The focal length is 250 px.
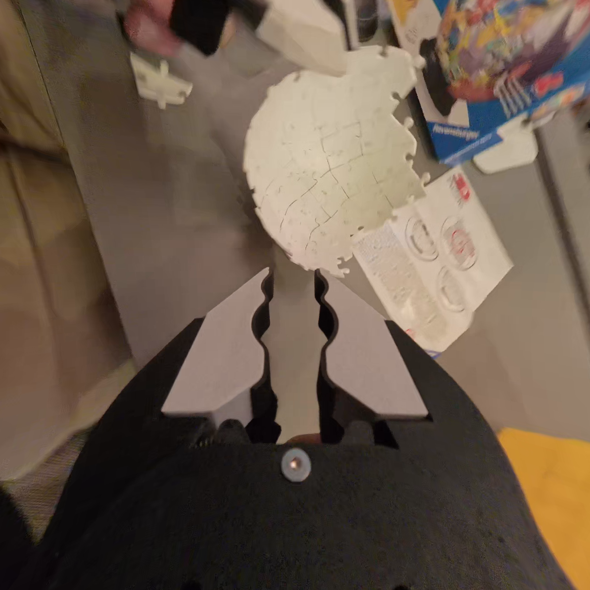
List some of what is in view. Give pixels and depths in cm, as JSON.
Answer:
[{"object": "shell", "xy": [328, 166], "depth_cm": 18.4}]

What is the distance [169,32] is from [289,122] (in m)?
0.081

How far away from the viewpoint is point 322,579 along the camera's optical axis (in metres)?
0.037

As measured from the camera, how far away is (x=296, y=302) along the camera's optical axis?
20.0cm

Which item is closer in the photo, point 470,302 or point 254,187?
point 254,187

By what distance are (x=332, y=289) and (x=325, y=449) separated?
0.071 metres

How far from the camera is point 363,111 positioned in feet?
0.531

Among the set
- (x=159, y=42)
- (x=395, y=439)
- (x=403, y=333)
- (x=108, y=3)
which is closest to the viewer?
(x=395, y=439)

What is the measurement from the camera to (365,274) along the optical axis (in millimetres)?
231

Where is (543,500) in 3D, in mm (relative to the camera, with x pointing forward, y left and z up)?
(197, -198, -163)

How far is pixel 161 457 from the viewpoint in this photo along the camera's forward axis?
54 mm

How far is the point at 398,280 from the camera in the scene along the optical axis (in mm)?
245

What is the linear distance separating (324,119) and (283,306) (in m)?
0.133

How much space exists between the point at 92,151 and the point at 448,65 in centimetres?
32.6

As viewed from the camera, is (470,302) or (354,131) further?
(470,302)

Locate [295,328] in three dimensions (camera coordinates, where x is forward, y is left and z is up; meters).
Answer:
(0.197, -0.001, -0.026)

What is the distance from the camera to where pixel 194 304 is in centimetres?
17.1

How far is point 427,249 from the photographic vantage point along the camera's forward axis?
26.5 centimetres
